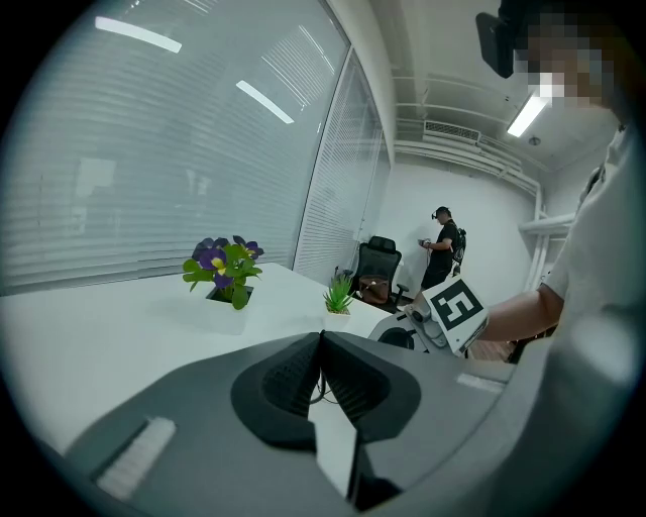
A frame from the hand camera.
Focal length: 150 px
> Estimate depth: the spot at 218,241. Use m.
Roughly 0.195 metres.
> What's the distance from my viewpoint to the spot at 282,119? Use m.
Roughly 0.450 metres.
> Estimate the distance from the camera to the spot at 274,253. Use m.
Roughly 0.670 metres.
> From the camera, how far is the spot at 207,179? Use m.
Roughly 0.334 metres.
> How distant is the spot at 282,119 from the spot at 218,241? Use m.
Roughly 0.559 metres.
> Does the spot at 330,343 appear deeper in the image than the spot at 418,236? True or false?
False.
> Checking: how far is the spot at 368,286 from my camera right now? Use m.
Roughly 1.282 metres.
